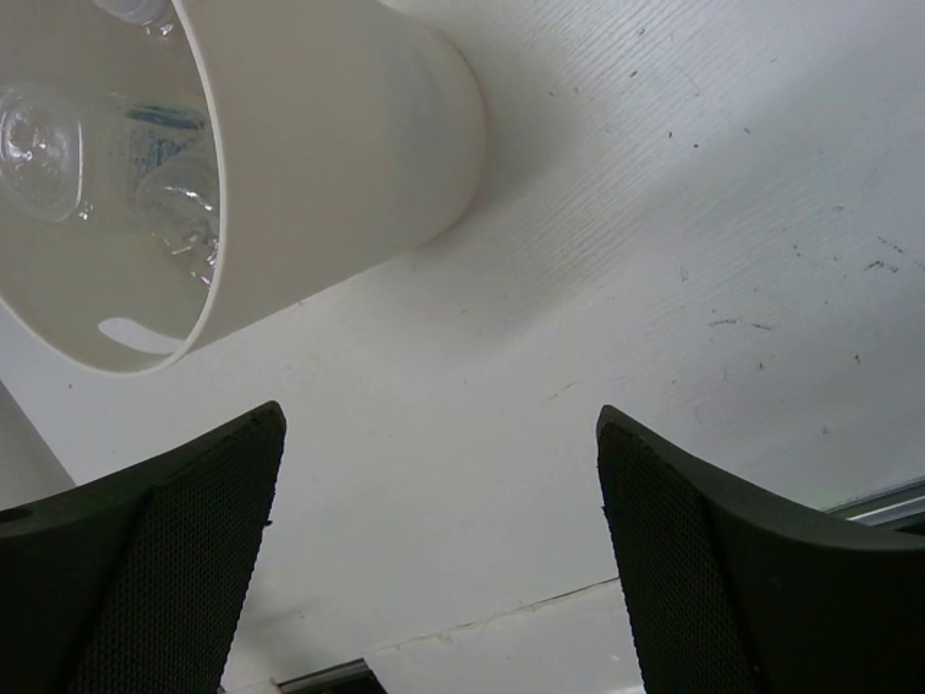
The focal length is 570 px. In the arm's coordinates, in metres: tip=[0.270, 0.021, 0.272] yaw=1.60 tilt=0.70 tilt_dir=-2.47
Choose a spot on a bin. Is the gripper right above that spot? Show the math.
Bin: at (340, 136)
Spot straight below the gripper: (637, 259)
Error right in the image ≈ -0.090 m
Error up in the image ≈ 0.072 m
Image right, in the arm's axes = (cos(yaw), sin(yaw)) = (cos(1.60), sin(1.60)) = (-0.029, 1.000)
Image up, in the arm's axes = (-sin(yaw), cos(yaw)) = (-1.000, -0.029)
Move = error right × image right + error up × image up = -0.090 × (-0.029, 1.000) + 0.072 × (-1.000, -0.029) = (-0.069, -0.092) m
New position = tip + move = (0.270, 0.021) + (-0.069, -0.092) = (0.201, -0.071) m
Length of the move = √((-0.069)² + (-0.092)²) = 0.115 m
Lined up (within 0.02 m)? 0.115 ≥ 0.02, so no
